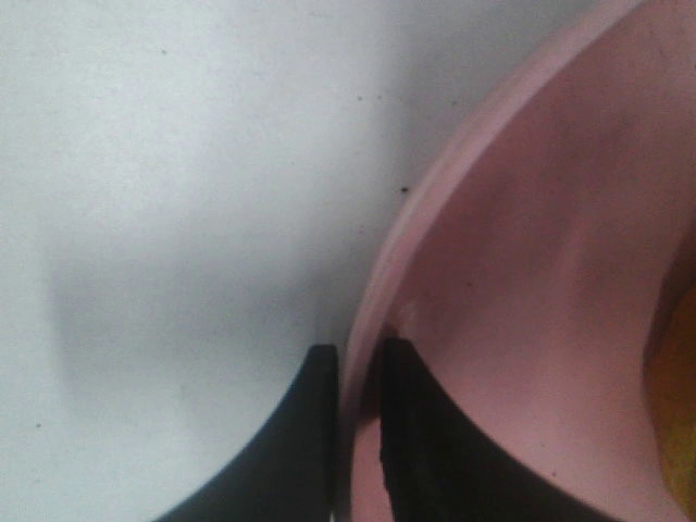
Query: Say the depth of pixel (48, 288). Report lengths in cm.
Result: 10.8 cm
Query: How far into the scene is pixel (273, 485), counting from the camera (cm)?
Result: 6.7 cm
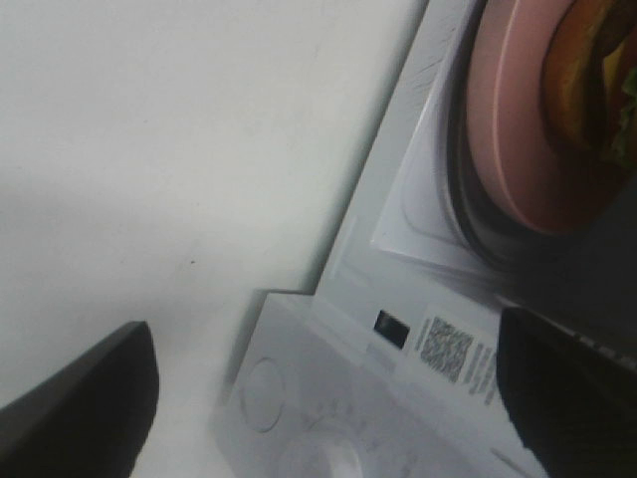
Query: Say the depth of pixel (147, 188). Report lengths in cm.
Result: 23.7 cm
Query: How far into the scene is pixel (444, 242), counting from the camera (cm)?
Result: 30.3 cm
